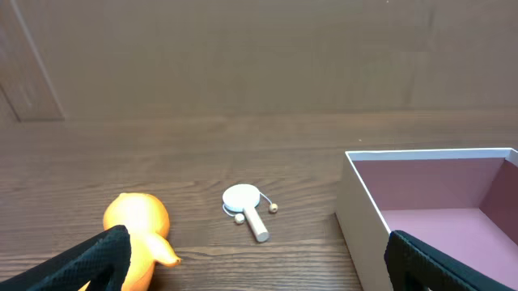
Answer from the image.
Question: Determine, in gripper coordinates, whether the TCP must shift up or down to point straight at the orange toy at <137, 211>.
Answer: Down

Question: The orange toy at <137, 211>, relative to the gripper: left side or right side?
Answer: Left

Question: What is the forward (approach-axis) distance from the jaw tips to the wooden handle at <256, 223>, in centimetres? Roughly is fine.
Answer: About 16 cm

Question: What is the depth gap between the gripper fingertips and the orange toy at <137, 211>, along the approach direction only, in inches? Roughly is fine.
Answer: About 5 in

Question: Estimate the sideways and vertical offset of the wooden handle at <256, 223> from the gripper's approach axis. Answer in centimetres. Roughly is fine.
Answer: Left by 1 cm; down by 14 cm

